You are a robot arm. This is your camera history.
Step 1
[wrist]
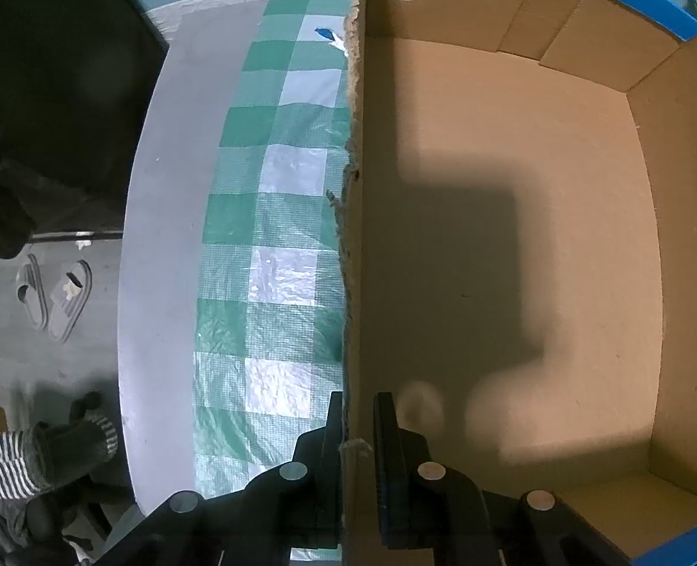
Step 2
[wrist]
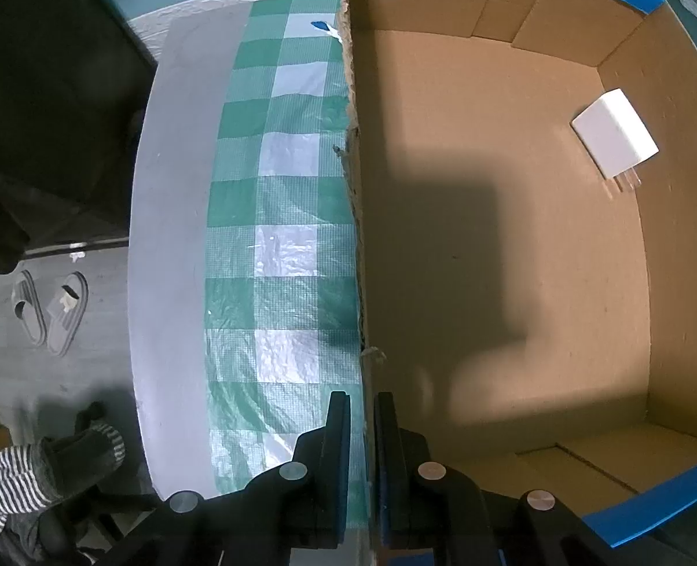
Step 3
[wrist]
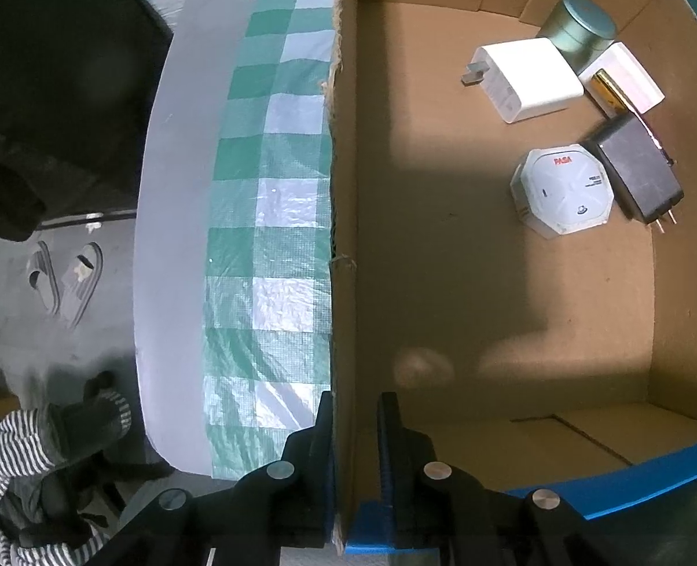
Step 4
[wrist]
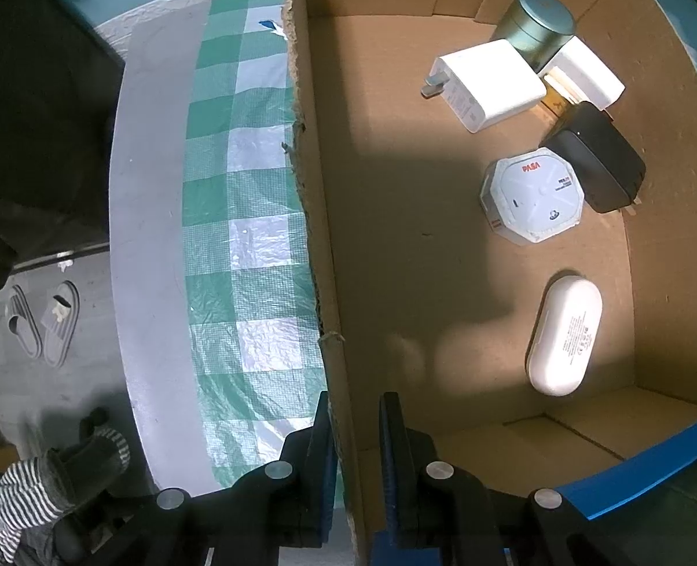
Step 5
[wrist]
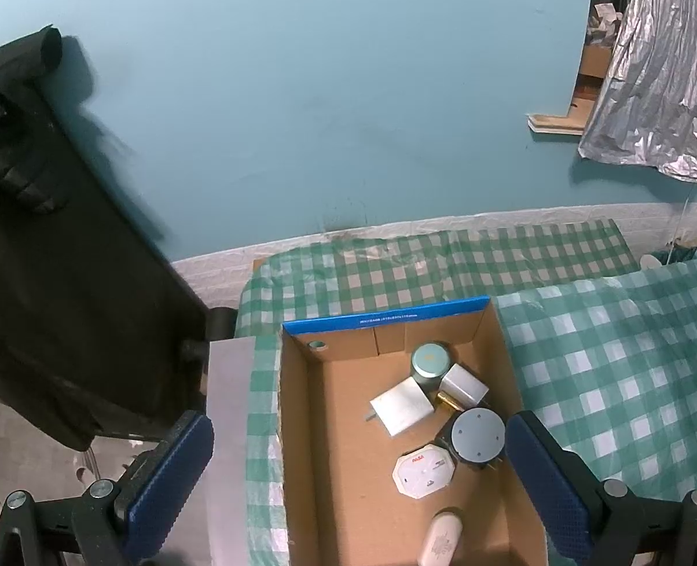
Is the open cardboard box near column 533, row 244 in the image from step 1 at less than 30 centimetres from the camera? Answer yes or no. Yes
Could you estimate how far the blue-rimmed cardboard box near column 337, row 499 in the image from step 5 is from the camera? 35.6 centimetres
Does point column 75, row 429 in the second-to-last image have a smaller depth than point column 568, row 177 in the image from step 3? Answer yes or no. No
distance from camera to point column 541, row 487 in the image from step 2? 13.8 centimetres
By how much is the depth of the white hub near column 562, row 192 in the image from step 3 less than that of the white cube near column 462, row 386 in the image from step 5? 19.3 centimetres
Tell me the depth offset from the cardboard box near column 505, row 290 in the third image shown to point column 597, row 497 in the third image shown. -10.8 centimetres
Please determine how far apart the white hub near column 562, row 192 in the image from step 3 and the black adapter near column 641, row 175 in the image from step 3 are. 6.1 centimetres
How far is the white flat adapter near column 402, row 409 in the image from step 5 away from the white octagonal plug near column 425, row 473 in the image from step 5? 7.9 centimetres
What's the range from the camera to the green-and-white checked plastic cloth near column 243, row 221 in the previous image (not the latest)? 20.1 centimetres
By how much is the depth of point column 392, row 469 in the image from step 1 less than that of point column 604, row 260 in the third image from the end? 11.3 centimetres
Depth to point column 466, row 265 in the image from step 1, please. 18.2 centimetres
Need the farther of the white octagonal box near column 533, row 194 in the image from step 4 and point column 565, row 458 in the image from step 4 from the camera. The white octagonal box near column 533, row 194 in the image from step 4
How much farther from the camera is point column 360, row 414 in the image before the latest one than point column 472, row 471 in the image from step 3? 6.4 centimetres
